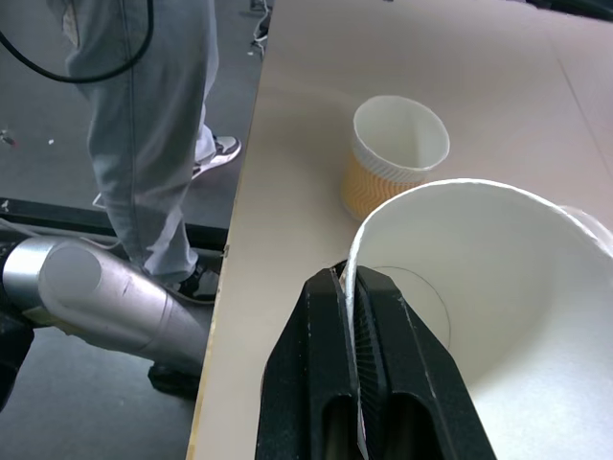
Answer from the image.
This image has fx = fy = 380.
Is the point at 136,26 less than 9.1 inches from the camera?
No
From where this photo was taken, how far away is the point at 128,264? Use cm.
It's roughly 45.1 centimeters from the lens.
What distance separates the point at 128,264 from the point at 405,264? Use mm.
approx 401 millimeters
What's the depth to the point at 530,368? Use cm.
The point at 530,368 sits about 11.3 centimeters away.
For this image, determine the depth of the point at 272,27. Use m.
Close to 0.448 meters.
